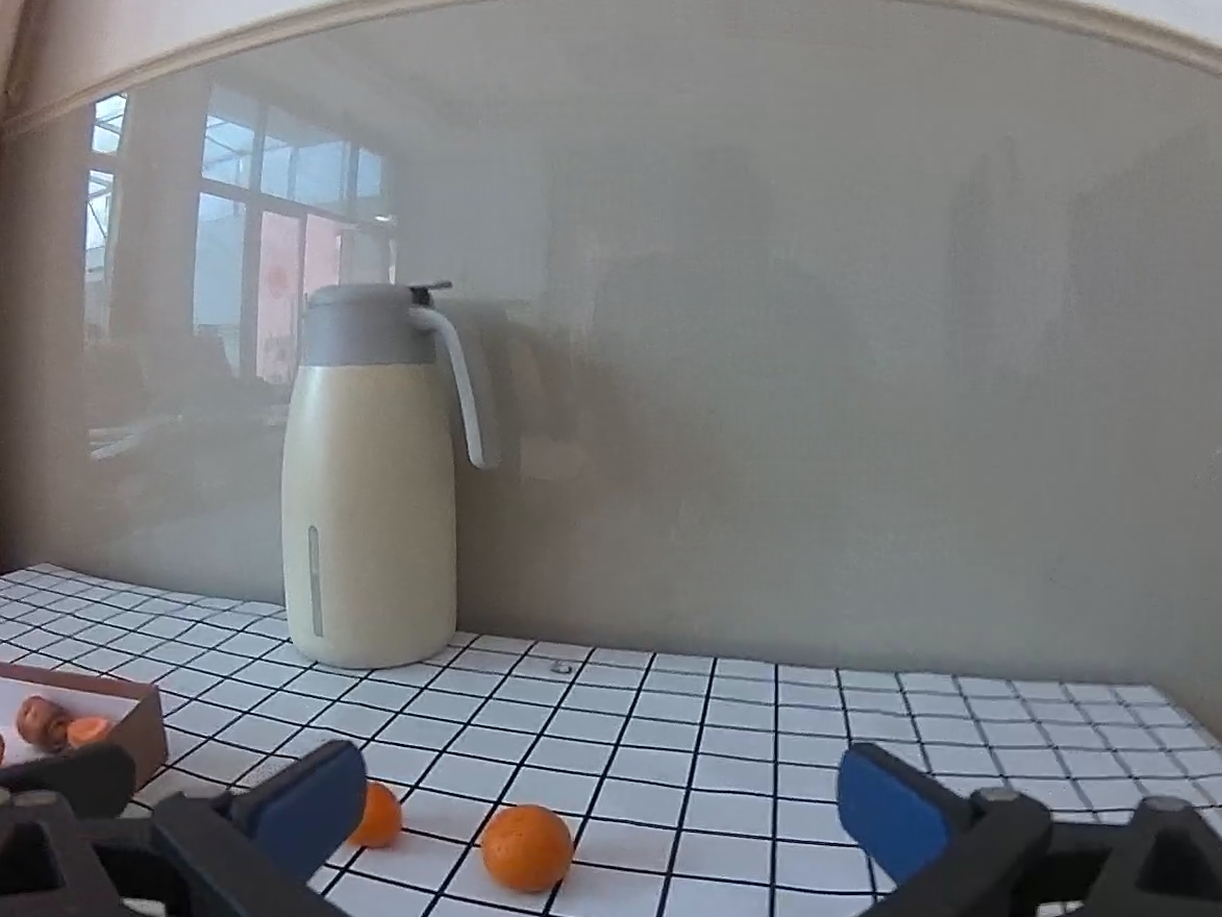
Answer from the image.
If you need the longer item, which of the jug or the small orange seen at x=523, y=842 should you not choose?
the small orange
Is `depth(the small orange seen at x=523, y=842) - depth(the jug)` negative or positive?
negative
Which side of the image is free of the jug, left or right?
right
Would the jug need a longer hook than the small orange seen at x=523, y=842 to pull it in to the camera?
yes
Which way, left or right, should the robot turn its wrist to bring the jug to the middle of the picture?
left
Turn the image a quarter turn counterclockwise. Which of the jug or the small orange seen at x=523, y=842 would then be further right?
the small orange
